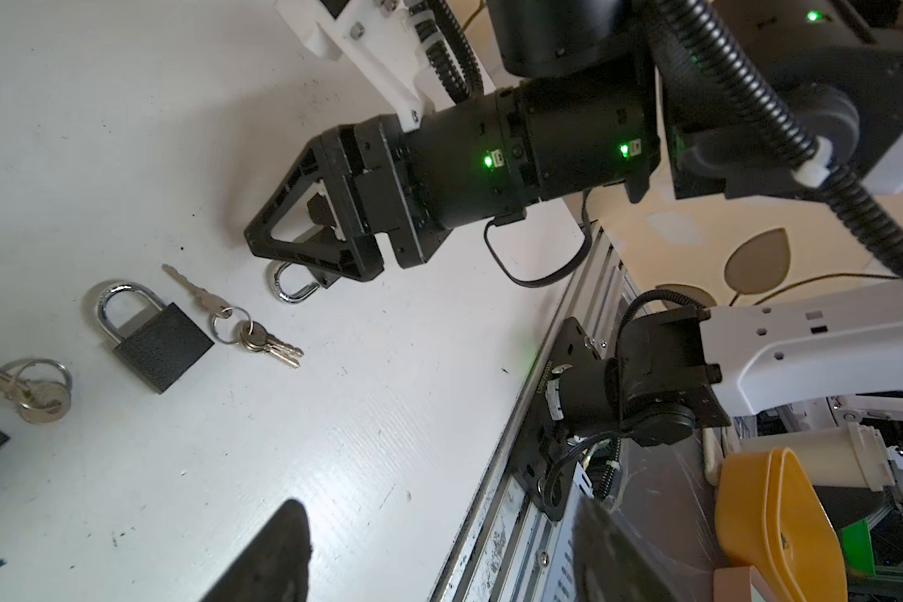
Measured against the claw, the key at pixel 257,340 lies left.
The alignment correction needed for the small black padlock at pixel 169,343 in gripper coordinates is 131 millimetres left and 29 millimetres down.
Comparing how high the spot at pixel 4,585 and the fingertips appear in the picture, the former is lower.
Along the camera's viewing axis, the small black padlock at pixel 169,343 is 204 millimetres out.
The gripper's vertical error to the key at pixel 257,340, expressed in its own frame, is 48 millimetres down.
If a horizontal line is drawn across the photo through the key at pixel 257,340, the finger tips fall below it.
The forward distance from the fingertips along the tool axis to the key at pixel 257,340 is 141 millimetres.
